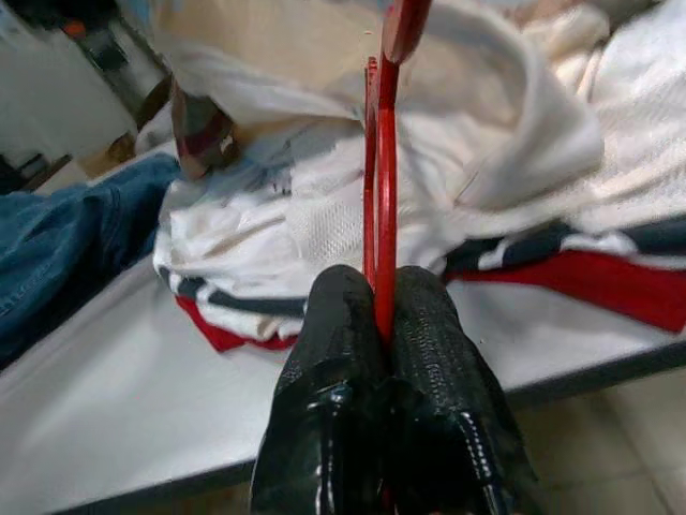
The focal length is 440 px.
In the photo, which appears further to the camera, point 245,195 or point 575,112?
point 245,195

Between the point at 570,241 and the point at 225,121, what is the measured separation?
0.244 m

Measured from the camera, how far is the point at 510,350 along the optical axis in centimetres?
17.0

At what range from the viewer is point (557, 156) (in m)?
0.160

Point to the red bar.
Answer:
[379,193]

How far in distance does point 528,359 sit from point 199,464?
15.0 cm

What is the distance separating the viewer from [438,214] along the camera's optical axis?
0.196 metres

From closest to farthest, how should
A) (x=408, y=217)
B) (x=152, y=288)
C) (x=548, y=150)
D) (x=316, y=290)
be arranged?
1. (x=316, y=290)
2. (x=548, y=150)
3. (x=408, y=217)
4. (x=152, y=288)

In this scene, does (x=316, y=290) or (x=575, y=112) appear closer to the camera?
(x=316, y=290)

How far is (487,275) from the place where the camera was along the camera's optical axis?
0.625ft

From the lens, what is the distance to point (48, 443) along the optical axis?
256mm

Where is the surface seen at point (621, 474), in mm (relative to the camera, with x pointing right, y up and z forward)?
(540, -426, 835)

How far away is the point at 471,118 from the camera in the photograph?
18.6cm

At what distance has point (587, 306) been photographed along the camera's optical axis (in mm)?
168

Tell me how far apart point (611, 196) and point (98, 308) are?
15.05 inches

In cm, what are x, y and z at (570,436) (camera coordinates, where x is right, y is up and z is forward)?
(47.3, -37.6, 89.2)

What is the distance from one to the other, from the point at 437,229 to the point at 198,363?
157mm

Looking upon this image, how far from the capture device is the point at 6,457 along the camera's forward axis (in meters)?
0.263
